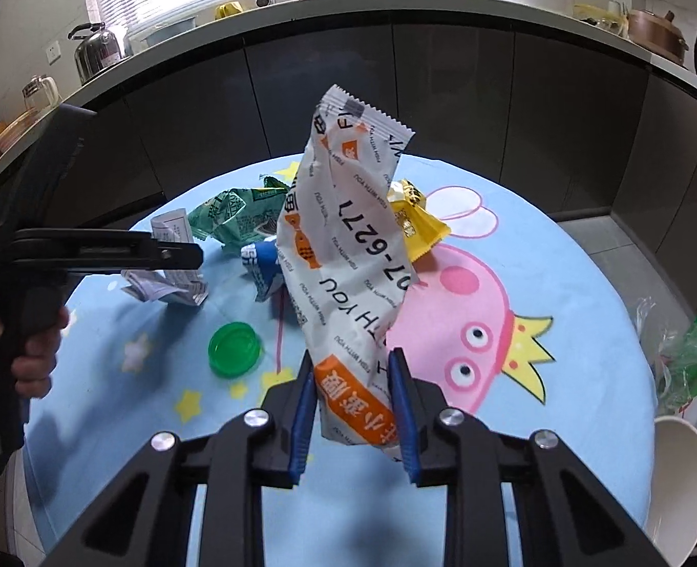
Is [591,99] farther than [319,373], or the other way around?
[591,99]

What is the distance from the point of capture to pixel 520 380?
160mm

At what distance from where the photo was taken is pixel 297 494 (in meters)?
0.137

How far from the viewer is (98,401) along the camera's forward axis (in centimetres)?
18.0

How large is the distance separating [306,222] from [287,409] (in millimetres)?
63

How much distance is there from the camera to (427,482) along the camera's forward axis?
0.211ft

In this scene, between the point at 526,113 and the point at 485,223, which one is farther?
the point at 526,113

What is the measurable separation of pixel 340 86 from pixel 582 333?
702mm

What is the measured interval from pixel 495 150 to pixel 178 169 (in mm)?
899

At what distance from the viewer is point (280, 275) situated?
0.605 ft

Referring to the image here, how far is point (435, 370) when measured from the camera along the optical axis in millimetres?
176

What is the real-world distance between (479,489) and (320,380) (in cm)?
6.3

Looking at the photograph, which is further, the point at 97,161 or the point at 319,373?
the point at 97,161

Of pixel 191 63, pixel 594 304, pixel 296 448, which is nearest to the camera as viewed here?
pixel 296 448

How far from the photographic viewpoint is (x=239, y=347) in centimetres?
19.9

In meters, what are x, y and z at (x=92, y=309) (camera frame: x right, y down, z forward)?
(-0.267, 0.029, 0.247)

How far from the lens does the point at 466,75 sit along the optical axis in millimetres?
627

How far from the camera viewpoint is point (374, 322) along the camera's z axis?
10.8cm

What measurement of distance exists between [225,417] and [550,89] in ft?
3.402

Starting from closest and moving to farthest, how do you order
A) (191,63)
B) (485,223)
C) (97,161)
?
(485,223) → (191,63) → (97,161)

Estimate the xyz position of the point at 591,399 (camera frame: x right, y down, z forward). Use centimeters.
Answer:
(14.6, 7.1, 13.9)

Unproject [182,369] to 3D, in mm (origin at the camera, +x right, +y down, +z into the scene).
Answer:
(-118, 62, 196)

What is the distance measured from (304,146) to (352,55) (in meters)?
0.263
